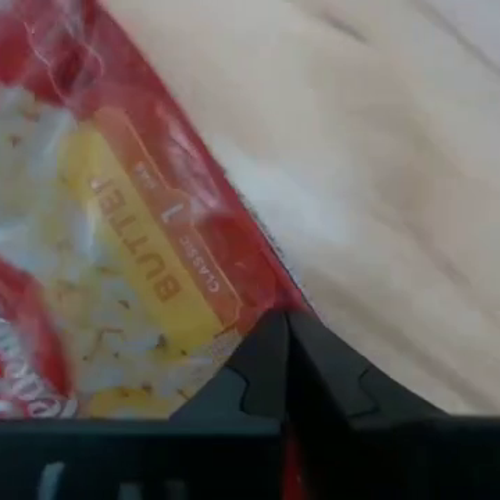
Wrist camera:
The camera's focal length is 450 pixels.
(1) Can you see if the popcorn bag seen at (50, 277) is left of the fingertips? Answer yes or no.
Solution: yes
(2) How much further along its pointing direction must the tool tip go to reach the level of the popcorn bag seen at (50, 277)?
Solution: 1.6 cm
